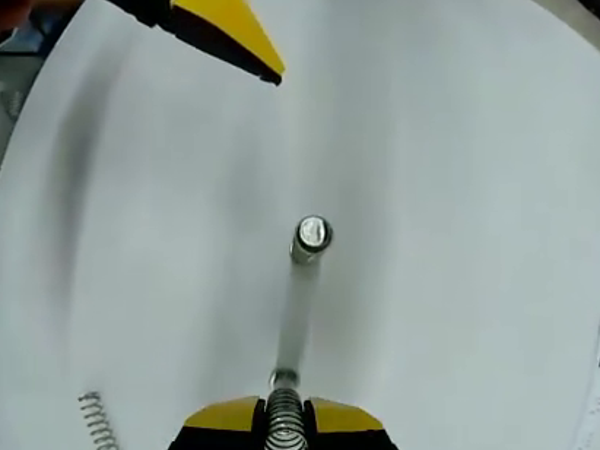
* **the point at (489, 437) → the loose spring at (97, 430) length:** 27.7 cm.
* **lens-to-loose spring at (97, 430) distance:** 13.5 cm.
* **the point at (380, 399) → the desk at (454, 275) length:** 8.9 cm.
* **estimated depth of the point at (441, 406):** 15.7 cm.
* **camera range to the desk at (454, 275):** 17.5 cm.
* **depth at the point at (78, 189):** 17.3 cm.
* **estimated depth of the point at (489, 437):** 15.3 cm.
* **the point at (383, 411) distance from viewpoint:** 15.6 cm.
